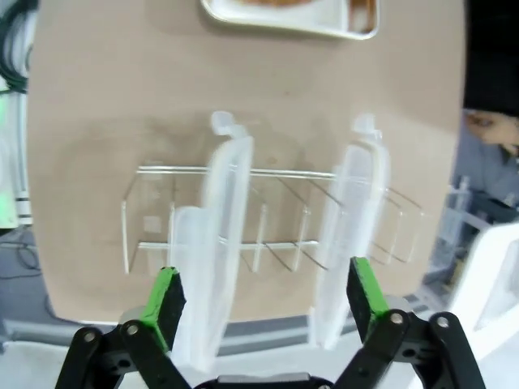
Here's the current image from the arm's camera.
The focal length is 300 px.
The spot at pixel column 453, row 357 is 283 mm above the table.
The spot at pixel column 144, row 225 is 0 mm above the table.
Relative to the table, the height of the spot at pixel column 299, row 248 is 0 mm.
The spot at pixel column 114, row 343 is 239 mm above the table.
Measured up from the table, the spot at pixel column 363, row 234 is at 169 mm.
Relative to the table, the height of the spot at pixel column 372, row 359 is 271 mm.
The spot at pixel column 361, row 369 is 273 mm above the table.
